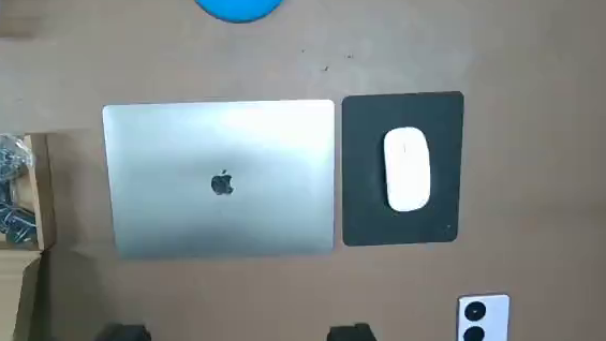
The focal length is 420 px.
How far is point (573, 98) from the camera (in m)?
0.55
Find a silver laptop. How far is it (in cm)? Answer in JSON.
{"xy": [213, 178], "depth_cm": 56.6}
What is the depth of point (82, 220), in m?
0.58
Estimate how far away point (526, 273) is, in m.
0.60
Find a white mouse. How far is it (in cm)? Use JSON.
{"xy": [407, 151], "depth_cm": 54.2}
